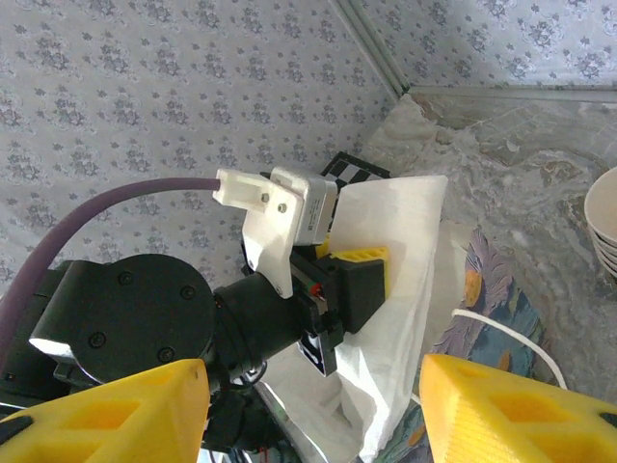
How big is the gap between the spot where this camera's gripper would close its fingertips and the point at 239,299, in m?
0.132

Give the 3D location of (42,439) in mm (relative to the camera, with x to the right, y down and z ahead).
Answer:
(-42, 32, 58)

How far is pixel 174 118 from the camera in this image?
705 mm

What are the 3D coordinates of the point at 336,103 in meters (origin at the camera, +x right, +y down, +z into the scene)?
(0.064, -0.301, 0.881)

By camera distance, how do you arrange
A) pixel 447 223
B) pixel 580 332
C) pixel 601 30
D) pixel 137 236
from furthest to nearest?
pixel 137 236 > pixel 601 30 > pixel 580 332 > pixel 447 223

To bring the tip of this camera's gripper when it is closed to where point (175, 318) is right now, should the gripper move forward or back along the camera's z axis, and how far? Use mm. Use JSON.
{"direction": "forward", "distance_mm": 69}

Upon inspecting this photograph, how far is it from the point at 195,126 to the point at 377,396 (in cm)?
63.4

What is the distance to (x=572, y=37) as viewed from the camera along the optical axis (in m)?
0.557

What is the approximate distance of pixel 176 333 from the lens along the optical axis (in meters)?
0.160

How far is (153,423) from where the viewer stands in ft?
0.208

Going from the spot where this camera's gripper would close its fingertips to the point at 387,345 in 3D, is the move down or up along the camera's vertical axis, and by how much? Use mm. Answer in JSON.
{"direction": "down", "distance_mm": 38}

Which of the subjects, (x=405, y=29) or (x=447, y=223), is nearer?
(x=447, y=223)

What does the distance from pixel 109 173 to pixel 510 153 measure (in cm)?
70.1

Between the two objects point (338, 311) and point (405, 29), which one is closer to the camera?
point (338, 311)

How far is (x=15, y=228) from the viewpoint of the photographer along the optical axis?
629mm

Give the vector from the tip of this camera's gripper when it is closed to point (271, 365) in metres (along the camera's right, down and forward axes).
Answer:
(-0.036, 0.086, 0.250)

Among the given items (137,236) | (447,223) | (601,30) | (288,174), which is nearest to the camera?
(288,174)

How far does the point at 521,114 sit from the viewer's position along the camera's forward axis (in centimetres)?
65.5

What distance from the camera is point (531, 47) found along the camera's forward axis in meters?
0.617

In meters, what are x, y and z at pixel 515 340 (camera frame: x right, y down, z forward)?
(0.205, 0.109, 0.373)

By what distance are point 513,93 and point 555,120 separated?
11.7cm

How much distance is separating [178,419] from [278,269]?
15.2cm

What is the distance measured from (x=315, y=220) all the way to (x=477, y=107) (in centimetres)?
63.7

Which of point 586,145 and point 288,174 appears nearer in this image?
point 288,174

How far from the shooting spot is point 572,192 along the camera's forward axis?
52.7 cm

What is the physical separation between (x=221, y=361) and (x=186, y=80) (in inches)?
25.04

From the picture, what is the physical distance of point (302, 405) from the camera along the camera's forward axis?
333 mm
